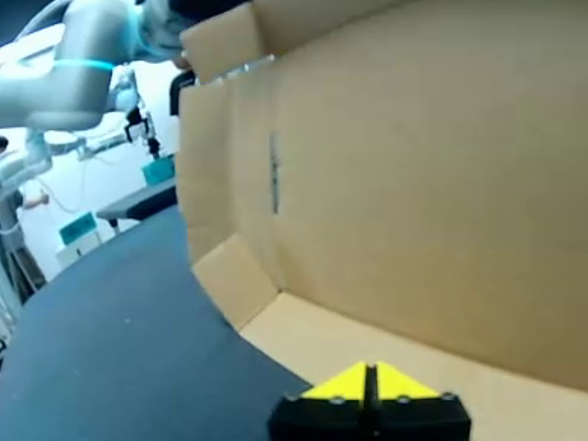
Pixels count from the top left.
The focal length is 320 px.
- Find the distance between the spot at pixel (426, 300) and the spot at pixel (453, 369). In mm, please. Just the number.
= 29
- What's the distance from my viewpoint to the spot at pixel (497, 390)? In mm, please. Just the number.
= 81
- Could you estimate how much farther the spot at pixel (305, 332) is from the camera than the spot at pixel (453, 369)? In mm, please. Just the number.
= 54
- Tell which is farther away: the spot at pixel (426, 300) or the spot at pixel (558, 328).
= spot at pixel (426, 300)
